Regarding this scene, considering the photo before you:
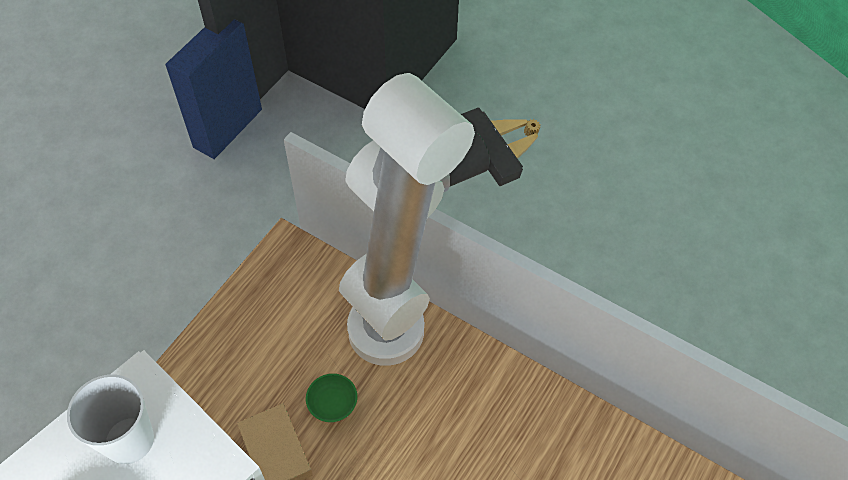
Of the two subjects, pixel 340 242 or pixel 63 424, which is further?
pixel 340 242

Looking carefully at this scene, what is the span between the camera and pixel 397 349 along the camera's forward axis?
4.795 feet

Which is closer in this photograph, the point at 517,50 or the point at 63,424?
the point at 63,424

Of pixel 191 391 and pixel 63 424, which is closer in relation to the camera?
pixel 63 424

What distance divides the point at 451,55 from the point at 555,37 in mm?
368

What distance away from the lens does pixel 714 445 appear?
4.852 feet

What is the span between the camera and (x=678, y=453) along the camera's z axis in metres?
1.410

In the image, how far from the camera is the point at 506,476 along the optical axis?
1.389 meters

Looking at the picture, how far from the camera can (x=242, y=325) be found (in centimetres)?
152.1

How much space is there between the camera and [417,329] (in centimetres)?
148.1

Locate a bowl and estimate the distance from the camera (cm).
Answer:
(331, 397), 145.0 cm

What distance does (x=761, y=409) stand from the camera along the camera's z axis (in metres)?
1.320

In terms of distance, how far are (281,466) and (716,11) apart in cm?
248.4

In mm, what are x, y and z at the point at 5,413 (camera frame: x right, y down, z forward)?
(-1094, 454, 2381)

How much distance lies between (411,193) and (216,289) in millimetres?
1533

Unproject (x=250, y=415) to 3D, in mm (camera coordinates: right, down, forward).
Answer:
(-274, 277, 1437)

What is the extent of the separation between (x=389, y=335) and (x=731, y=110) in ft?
6.445

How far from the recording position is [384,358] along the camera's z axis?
1.457 m

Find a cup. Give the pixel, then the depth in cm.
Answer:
(111, 418), 104.8 cm
